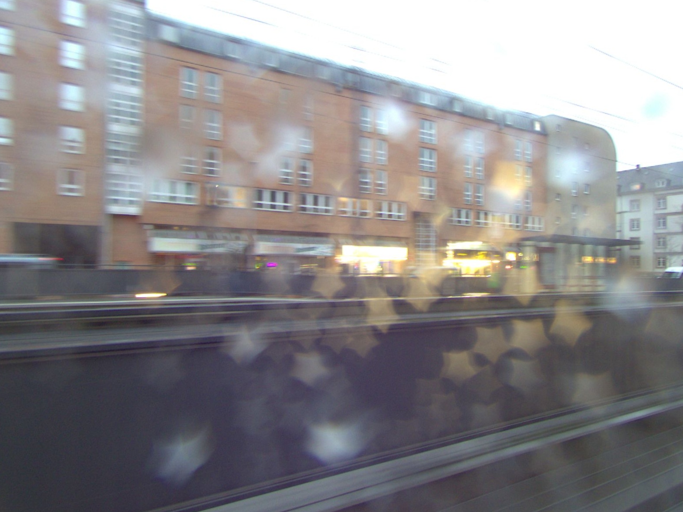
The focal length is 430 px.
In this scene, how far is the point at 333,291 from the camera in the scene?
1643 cm

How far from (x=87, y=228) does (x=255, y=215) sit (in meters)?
14.4

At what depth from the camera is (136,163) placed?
102 ft

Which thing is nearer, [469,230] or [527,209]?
[469,230]

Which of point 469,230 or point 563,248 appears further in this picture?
point 469,230

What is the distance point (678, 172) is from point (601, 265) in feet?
202

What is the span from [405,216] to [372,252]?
5408mm

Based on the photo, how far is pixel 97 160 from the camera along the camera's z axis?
2994cm

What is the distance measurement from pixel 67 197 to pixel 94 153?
3378mm

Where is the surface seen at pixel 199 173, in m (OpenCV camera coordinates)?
(-10.82, -6.01, 33.04)

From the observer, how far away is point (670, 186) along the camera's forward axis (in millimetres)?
69961

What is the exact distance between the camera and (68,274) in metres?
12.5

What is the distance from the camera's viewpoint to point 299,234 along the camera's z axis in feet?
121

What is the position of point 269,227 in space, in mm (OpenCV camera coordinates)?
(-6042, -2306, 36433)

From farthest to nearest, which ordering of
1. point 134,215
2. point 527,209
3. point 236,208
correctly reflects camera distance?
point 527,209 > point 236,208 > point 134,215

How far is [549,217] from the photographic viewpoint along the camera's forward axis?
168 feet

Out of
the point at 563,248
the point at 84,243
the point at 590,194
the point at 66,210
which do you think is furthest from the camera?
the point at 590,194

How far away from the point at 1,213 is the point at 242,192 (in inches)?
609

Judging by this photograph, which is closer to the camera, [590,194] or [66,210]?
[66,210]

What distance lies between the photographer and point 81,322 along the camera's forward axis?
31.6ft

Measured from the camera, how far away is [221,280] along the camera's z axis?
47.6 ft

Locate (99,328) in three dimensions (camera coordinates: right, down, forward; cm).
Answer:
(-540, 155, 969)

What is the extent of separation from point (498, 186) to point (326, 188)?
21.4 m
